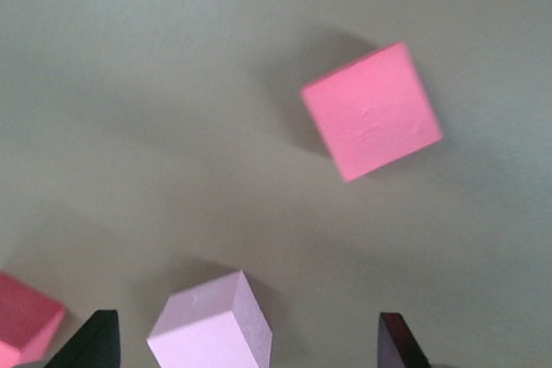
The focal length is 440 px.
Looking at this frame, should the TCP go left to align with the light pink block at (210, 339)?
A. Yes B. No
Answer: A
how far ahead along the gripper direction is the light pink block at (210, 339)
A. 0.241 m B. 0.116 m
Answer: B
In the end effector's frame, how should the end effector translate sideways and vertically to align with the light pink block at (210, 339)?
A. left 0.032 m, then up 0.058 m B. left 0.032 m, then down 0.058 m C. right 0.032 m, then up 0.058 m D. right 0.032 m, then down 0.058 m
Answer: B
